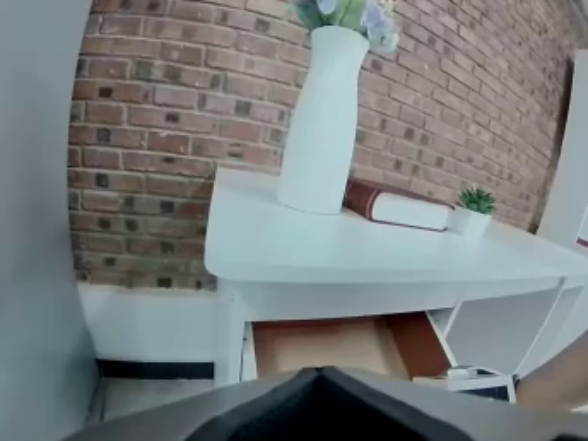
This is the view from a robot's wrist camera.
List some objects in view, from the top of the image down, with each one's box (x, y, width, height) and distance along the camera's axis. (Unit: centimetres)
- white vase: [277, 26, 92, 188]; 30.8 cm
- red hardcover book: [344, 178, 109, 53]; 34.8 cm
- small green potted plant: [450, 186, 46, 53]; 40.3 cm
- white vase: [448, 205, 43, 34]; 41.2 cm

